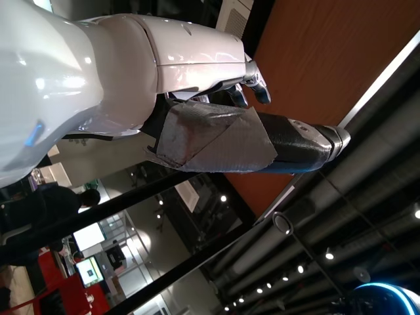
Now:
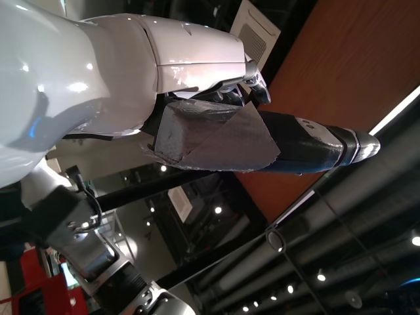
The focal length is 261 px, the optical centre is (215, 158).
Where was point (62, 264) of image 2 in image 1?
[77, 264]
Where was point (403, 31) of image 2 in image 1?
[353, 30]
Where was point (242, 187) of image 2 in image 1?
[230, 184]
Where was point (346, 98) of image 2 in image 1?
[310, 98]
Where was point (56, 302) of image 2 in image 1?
[74, 301]
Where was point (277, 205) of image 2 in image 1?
[262, 200]
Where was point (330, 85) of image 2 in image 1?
[294, 85]
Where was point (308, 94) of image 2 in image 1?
[276, 94]
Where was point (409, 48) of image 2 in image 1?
[359, 48]
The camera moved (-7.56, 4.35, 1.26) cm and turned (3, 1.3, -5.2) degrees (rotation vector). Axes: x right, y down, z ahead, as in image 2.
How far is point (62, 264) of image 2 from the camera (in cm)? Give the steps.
In image 1: (77, 264)
Lens distortion: small
Corrected for the turn = (77, 264) rotated by (-3, -1.3, 5.2) degrees = (56, 268)
Parallax in x = 56 − 62 = -6 px, too small to triangulate
Depth ≈ 290.9 cm
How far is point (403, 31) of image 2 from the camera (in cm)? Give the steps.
In image 1: (353, 30)
Lens distortion: small
Corrected for the turn = (353, 30) rotated by (-3, -1.3, 5.2) degrees = (353, 60)
Parallax in x = 353 − 403 = -50 px
Pixels from centre = 353 − 215 = 138 px
Depth = (focal length × move right − pixels from centre × move ahead) ÷ parallax = (261 × (-7.56) − 138 × 1.26) ÷ (-50) = (-1973.16 − 173.88) ÷ (-50) = -2147.04 ÷ (-50) = 42.9 cm
